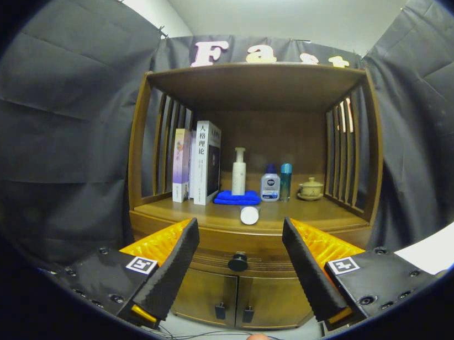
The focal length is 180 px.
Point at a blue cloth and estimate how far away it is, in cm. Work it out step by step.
Position in the image: (225, 198)
Opposite edges: (215, 197), (259, 197)
Size in the image = 259 − 215 = 44 px
Actual size ≈ 12.8 cm
Depth = focal length × actual size ÷ size in the image = 180 × 12.8 ÷ 44 = 52.4 cm
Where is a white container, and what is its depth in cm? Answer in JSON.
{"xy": [269, 179], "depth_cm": 55.6}
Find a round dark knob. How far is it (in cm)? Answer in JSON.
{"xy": [237, 264], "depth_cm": 27.6}
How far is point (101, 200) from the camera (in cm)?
66.7
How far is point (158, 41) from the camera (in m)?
1.24
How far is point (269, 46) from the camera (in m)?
1.47
